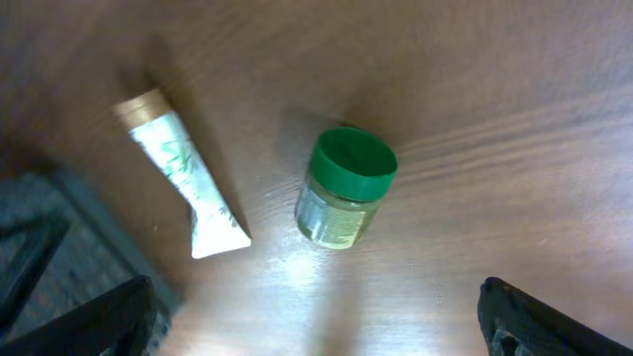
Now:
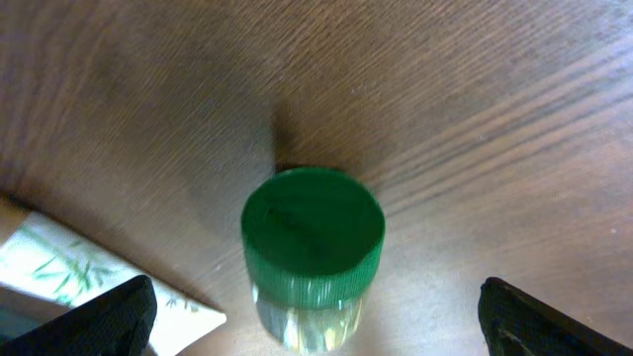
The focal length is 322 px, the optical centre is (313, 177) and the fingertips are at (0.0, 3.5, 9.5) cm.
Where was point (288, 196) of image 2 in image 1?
[347, 138]
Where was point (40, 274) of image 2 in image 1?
[165, 146]
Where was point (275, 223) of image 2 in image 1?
[336, 146]
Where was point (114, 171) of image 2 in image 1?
[242, 98]
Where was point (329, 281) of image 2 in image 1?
[365, 179]
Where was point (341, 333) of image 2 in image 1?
[352, 236]
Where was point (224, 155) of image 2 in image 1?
[316, 108]
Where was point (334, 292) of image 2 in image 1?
[367, 188]
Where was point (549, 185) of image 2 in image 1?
[507, 191]
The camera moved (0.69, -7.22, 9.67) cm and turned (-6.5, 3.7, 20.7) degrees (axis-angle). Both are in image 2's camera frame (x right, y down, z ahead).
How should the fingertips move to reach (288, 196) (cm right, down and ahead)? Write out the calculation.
Match in image 1: (347, 138)
Lens distortion: small
With the camera's turn undone = (347, 138) rotated by (6.5, -3.7, -20.7) degrees = (304, 95)
Parallax in y = 95 - 196 = -101 px
Pixels from centre = 95 - 177 = -82 px
Depth = (focal length * move down - pixels from centre * move ahead) / parallax = (322 * (-7.22) - (-82) * 9.67) / (-101) = (-2324.84 - (-792.94)) / (-101) = -1531.9 / (-101) = 15.2 cm
Right of the camera = (x - centre x) * depth / focal length = (288 - 313) * 15.2 / 322 = -1.2 cm
Down from the camera = (y - centre y) * depth / focal length = (196 - 177) * 15.2 / 322 = 0.9 cm
From the fingertips = (right, down, depth) - fingertips = (-1.2, 0.9, 15.2) - (0.0, 3.5, 9.5) = (-1.2, -2.6, 5.7) cm
If I closed now, would that point be between the fingertips? no
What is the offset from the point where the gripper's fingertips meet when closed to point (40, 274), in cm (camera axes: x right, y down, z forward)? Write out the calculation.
Match in image 1: (165, 146)
Lens distortion: small
With the camera's turn undone = (165, 146) rotated by (6.5, -3.7, -20.7) degrees = (130, 169)
Parallax in y = 169 - 274 = -105 px
Pixels from centre = 169 - 177 = -8 px
Depth = (focal length * move down - pixels from centre * move ahead) / parallax = (322 * (-7.22) - (-8) * 9.67) / (-105) = (-2324.84 - (-77.36)) / (-105) = -2247.48 / (-105) = 21.4 cm
Right of the camera ≈ -18.4 cm
Down from the camera ≈ 6.5 cm
From the fingertips = (right, down, depth) - fingertips = (-18.4, 6.5, 21.4) - (0.0, 3.5, 9.5) = (-18.4, 3.0, 11.9) cm
If I closed now, would that point be between the fingertips? no
